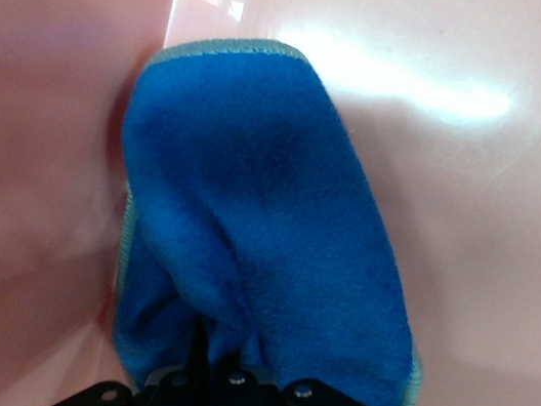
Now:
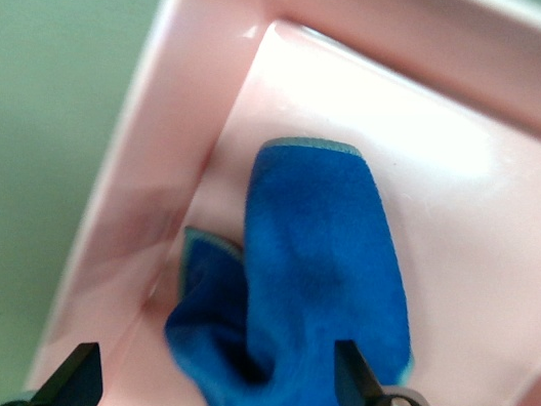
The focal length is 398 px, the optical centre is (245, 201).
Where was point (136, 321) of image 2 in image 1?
[92, 337]
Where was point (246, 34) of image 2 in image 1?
out of view
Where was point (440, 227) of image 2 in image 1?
[525, 128]
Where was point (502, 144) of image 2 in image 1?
out of view
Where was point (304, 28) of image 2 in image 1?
out of view
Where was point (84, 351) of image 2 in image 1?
on the gripper
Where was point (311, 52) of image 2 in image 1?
out of view
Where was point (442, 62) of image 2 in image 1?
out of view
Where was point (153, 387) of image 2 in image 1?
out of view
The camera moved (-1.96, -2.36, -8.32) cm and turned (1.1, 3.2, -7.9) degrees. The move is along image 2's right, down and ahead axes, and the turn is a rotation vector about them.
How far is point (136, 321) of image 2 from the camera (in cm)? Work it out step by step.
Match in image 1: (92, 337)
Lens distortion: small
Corrected for the turn = (92, 337) rotated by (-1.1, -3.2, 7.9) degrees = (46, 324)
Disparity in x = 46 − 136 = -90 px
Pixels from centre = 46 − 245 = -199 px
Depth = (focal length × move right − pixels from centre × move ahead) / disparity = (398 × (-1.96) − (-199) × (-8.32)) / (-90) = (-780.08 − 1655.68) / (-90) = -2435.76 / (-90) = 27.1 cm
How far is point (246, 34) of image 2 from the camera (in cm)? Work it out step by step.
Match in image 1: out of view, so can't triangulate
Depth by eye ≈ 19.5 cm
